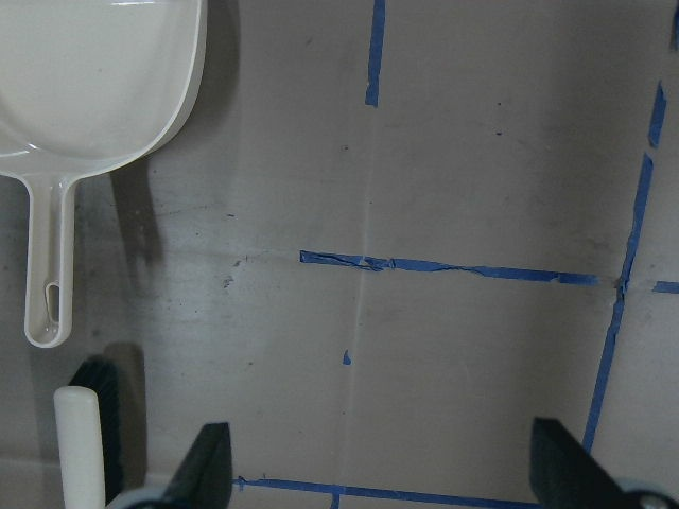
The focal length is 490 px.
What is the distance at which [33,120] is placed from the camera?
427mm

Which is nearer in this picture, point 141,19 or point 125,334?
point 141,19

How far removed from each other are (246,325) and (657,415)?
399mm

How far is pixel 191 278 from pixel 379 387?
0.205m

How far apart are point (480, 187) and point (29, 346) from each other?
45.2cm

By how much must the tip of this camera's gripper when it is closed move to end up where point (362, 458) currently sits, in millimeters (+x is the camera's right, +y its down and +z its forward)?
(6, 146, 327)

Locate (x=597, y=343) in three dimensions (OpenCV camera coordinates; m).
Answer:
(0.232, 0.084, 0.451)

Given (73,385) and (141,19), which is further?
(73,385)

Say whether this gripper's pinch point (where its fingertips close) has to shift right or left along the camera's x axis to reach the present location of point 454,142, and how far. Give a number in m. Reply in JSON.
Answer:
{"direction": "right", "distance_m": 0.082}

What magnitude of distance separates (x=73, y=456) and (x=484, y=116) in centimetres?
46.7

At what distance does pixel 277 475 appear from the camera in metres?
0.495

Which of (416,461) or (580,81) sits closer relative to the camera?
(580,81)

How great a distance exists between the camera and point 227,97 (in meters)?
0.417

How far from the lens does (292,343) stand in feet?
1.519

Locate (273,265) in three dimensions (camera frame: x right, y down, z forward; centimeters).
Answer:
(-6.6, 1.3, 44.8)

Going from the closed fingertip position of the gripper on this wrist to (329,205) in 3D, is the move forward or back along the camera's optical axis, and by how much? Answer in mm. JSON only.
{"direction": "forward", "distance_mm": 273}

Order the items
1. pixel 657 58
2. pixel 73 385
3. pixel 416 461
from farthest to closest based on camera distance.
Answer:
pixel 416 461, pixel 73 385, pixel 657 58

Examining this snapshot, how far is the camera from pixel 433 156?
0.419 m

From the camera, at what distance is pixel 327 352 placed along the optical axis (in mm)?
464

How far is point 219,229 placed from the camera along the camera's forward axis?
44.2cm

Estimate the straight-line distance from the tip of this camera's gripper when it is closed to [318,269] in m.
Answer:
0.292

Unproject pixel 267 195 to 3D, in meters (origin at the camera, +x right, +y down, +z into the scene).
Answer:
(-0.068, -0.049, 0.434)

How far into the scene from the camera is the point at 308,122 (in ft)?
1.372

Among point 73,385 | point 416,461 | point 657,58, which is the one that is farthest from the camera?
point 416,461

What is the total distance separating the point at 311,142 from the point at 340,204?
0.058m

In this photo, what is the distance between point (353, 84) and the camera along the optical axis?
410 millimetres

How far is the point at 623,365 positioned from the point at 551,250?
13.3 centimetres
